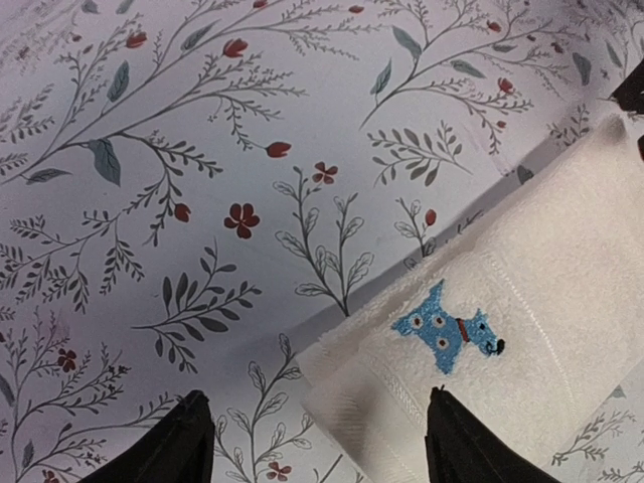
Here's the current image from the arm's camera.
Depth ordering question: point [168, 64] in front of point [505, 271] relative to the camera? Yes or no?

no

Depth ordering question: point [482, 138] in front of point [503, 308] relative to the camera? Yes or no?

no

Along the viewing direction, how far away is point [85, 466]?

Somewhere near 5 inches.

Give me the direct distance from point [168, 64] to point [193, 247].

5 inches or so.

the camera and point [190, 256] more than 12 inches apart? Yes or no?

no

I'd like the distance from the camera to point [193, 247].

The camera is 6 inches from point [193, 247].

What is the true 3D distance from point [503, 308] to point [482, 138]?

Around 4 inches, point to point.

